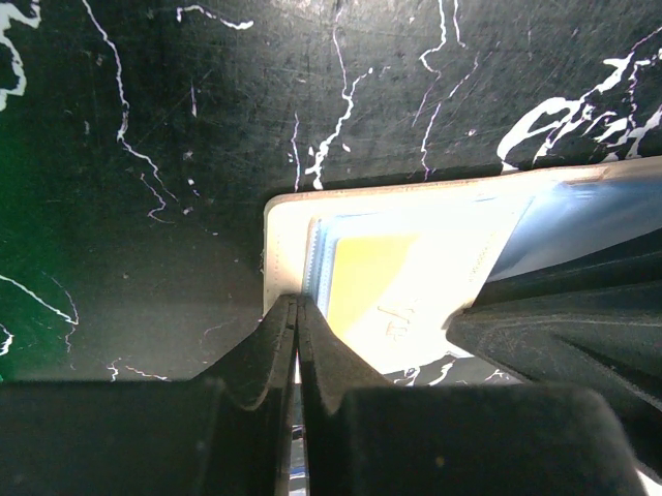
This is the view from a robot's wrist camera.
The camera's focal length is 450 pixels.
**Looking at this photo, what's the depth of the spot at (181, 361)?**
~16.2 cm

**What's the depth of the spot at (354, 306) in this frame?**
~15.0 cm

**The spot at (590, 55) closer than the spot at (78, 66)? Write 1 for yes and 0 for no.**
0

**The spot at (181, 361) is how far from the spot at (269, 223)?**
~7.7 cm

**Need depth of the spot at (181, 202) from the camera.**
~10.5 cm

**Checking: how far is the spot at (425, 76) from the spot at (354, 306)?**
~7.7 cm

